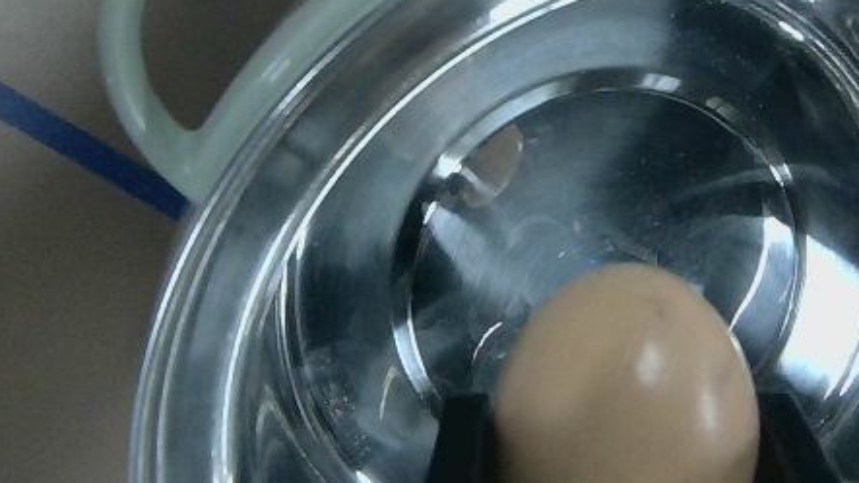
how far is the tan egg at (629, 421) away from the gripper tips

~3.0 cm

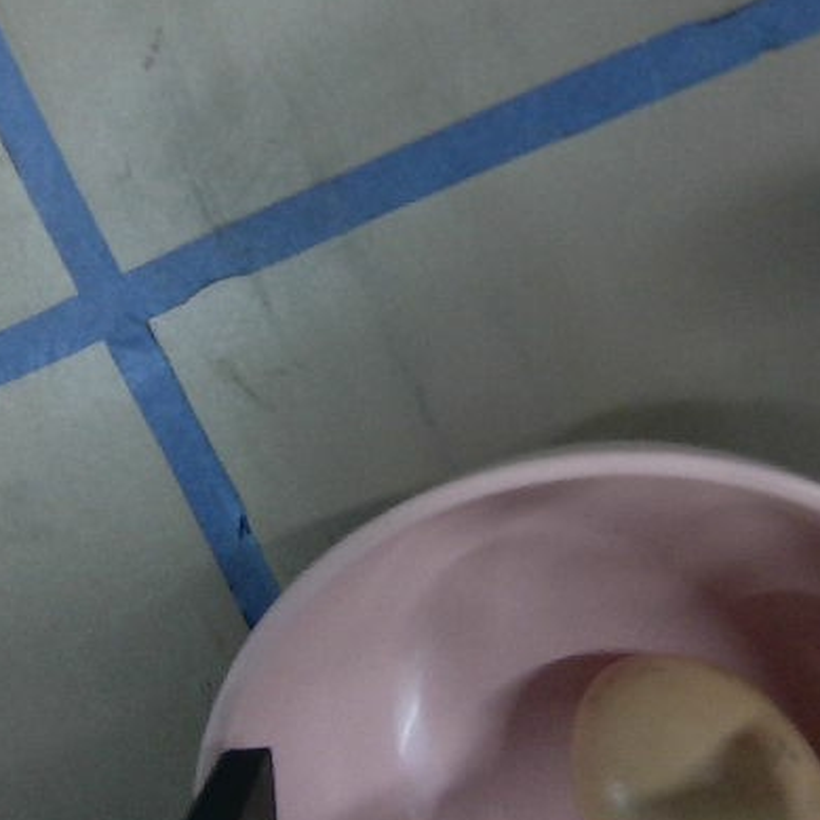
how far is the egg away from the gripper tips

~2.6 cm

